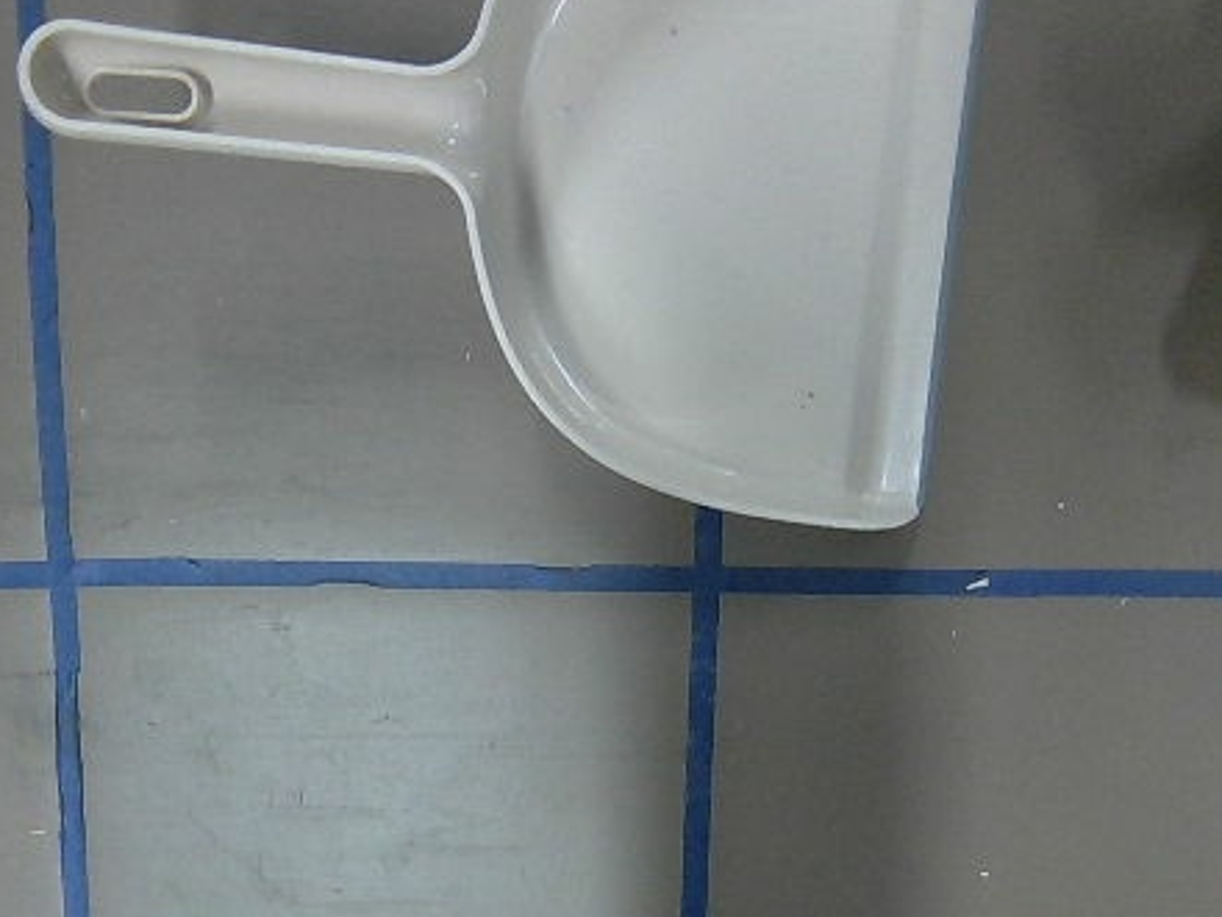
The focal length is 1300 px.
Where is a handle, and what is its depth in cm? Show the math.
Position in the image: (98, 81)
Endpoints: (21, 69), (476, 122)
Size in pixels = √((476 − 21)² + (122 − 69)²) = 458 px
Actual size ≈ 12.8 cm
Depth = focal length × actual size ÷ size in pixels = 1300 × 12.8 ÷ 458 = 36.3 cm
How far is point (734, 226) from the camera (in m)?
0.443
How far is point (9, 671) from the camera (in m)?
0.483
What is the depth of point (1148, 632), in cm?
46.6
